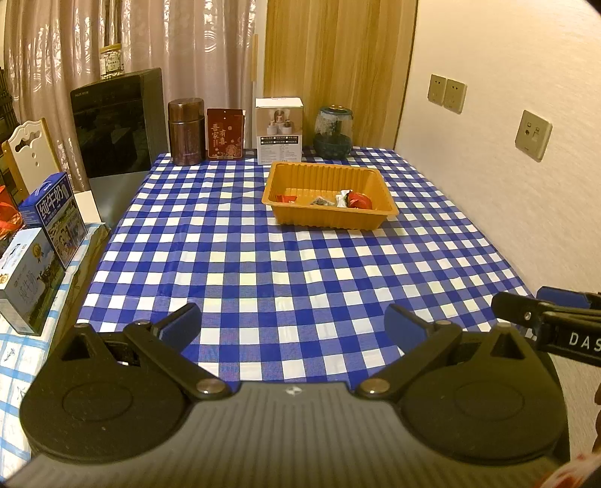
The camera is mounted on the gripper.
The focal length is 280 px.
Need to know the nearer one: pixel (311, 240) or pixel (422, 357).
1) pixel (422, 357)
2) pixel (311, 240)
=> 1
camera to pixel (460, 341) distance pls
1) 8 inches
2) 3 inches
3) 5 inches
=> 2
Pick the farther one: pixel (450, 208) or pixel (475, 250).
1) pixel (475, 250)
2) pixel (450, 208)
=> 2
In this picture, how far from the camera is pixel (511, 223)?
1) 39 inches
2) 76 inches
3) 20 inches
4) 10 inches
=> 3
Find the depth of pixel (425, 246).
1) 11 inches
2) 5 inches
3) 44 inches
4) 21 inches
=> 4
